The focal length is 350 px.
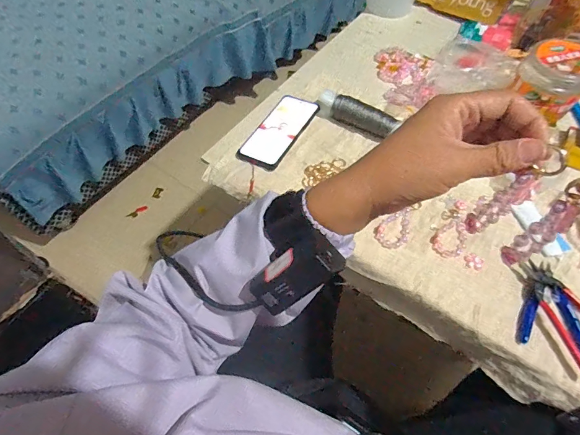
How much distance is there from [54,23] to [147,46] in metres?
0.22

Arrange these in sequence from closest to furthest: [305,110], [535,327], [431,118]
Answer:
[431,118] → [535,327] → [305,110]

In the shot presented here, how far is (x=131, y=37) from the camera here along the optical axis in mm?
911

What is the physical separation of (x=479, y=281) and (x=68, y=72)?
94.3 centimetres

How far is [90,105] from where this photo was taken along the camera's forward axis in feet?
2.87

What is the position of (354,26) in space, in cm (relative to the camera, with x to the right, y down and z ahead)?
(14.4, -43.0, 79.8)

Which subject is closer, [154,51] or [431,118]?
[431,118]

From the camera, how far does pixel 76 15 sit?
0.90m

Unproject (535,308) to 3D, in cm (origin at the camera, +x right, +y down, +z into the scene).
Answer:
(31.2, 11.6, 45.2)

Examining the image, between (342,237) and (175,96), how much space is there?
98.1 centimetres

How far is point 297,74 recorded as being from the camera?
0.69m

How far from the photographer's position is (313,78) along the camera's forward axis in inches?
26.64

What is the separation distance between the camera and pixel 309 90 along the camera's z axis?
659 millimetres

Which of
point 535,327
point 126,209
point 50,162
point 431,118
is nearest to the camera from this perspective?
point 431,118

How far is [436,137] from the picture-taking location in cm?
23.6

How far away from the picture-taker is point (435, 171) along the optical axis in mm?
235

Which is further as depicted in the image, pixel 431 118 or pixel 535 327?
pixel 535 327

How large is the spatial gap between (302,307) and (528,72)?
1.842 feet

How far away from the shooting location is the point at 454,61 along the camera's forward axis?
623 millimetres

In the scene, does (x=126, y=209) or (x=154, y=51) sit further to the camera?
(x=126, y=209)

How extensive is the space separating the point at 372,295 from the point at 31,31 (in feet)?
3.21

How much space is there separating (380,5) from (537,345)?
739 millimetres

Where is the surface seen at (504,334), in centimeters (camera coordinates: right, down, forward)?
(26.8, 14.7, 44.4)
